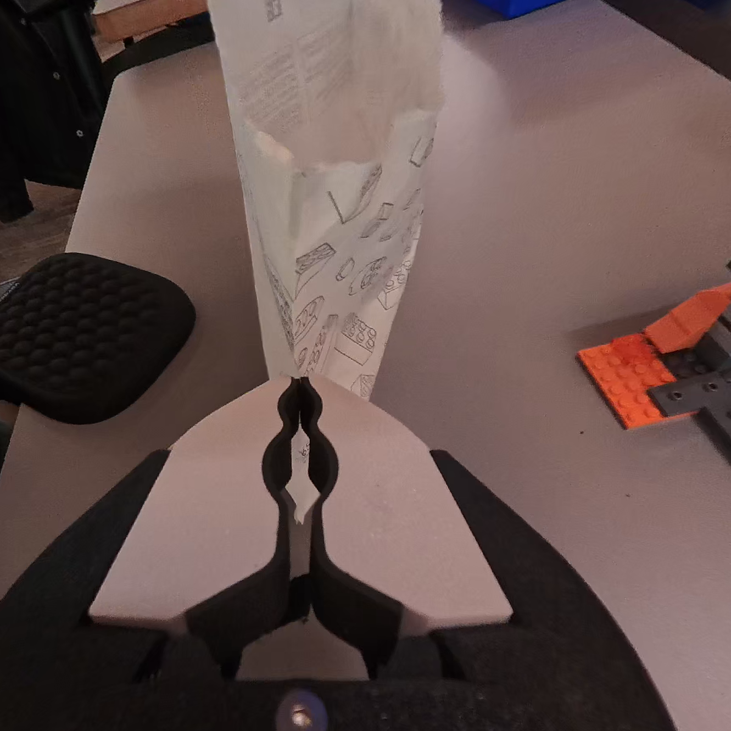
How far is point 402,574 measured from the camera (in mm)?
68

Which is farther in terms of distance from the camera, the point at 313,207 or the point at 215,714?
the point at 313,207

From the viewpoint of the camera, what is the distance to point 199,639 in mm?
57

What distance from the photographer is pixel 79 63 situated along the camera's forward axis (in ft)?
3.155

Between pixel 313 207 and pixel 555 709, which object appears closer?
pixel 555 709

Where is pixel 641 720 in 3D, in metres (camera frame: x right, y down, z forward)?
(0.032, 0.043, 0.054)

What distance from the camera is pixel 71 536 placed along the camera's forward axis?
0.218 feet

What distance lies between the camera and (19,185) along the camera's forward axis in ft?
3.462

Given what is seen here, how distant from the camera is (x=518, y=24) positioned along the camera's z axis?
526 mm

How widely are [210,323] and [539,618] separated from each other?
284 millimetres

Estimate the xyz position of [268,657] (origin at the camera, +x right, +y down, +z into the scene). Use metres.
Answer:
(-0.043, 0.127, 0.175)

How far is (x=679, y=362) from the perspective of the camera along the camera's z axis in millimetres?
247

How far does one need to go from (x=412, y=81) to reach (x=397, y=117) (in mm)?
28

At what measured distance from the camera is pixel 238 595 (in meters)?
0.061

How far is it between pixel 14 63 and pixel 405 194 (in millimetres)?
1318

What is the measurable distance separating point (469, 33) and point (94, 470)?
56.9 centimetres

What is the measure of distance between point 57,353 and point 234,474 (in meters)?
0.265

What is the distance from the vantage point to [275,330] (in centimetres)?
12.7

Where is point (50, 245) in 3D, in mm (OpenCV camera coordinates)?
(-1322, -493, 1717)
